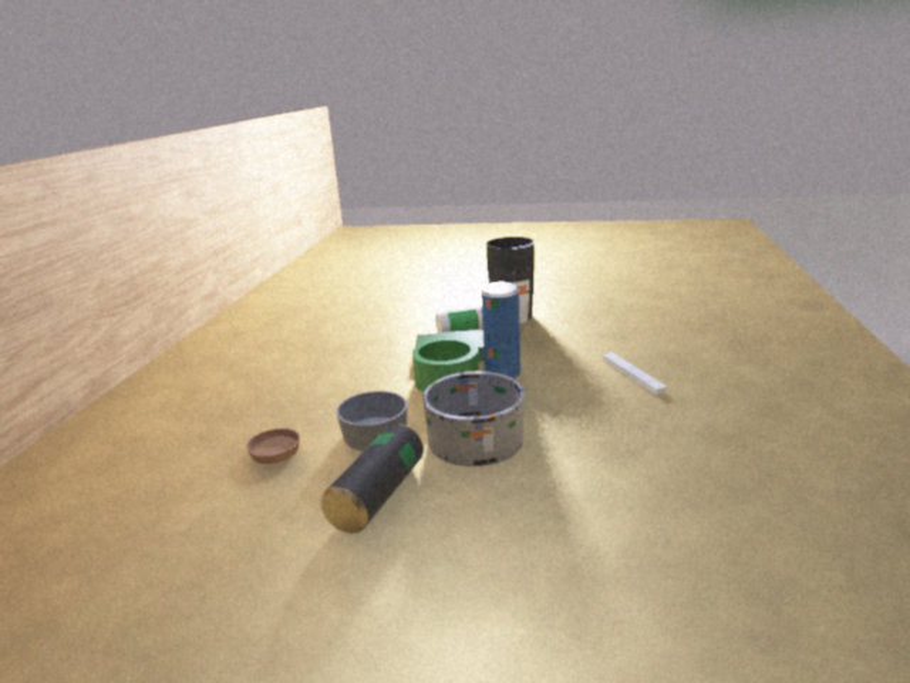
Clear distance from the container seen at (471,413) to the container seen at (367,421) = 0.026m
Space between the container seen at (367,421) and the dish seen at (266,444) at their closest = 0.049m
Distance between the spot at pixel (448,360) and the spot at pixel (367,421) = 0.184m
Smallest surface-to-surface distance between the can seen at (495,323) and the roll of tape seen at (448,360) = 0.008m
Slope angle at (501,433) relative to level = 88 degrees
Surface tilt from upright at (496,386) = 2 degrees
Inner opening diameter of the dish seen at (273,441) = 0.061m
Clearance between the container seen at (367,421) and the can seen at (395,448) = 0.020m
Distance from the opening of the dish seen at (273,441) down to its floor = 0.010m
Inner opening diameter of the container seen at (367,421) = 0.082m
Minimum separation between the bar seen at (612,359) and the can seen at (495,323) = 0.129m
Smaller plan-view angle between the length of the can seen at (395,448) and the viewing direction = 25 degrees
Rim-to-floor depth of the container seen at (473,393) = 0.060m
